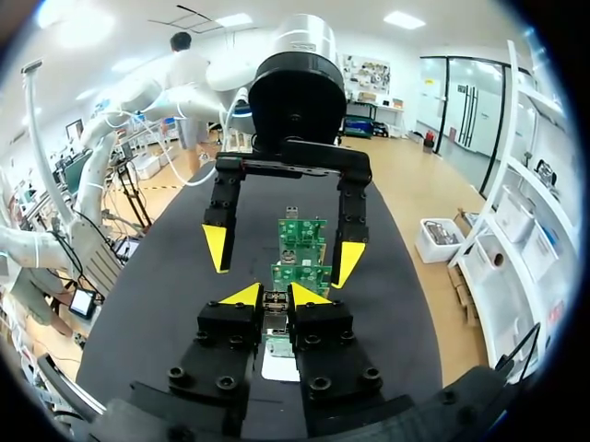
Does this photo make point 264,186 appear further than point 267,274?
Yes

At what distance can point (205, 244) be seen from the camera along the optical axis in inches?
16.84

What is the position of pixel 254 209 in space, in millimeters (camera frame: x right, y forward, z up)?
(-79, 525, 17)

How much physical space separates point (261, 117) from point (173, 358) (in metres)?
0.356

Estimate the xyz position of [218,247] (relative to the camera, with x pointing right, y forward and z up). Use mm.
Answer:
(-51, 142, -24)

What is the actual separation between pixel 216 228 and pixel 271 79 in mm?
114

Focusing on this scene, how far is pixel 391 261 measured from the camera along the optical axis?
354 millimetres

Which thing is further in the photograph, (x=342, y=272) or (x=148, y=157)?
(x=148, y=157)

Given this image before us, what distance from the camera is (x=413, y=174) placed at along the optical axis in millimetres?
2240

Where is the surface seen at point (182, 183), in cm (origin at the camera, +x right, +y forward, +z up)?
(-130.7, 226.4, 41.4)

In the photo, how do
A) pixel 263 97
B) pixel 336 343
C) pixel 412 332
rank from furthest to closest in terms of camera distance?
pixel 412 332
pixel 263 97
pixel 336 343

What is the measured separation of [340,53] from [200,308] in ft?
14.944

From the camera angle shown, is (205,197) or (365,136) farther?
(365,136)

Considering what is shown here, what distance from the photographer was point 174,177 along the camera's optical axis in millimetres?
2458

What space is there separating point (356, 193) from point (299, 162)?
0.054 meters

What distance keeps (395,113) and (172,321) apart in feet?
16.258

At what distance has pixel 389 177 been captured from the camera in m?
2.170

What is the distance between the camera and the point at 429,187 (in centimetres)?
198.2

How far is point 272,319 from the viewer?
108mm

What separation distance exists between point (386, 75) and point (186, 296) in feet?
15.886

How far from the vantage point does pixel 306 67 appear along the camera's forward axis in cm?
8.9

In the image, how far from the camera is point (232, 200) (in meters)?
0.155

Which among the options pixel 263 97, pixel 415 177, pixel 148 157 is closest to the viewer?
pixel 263 97
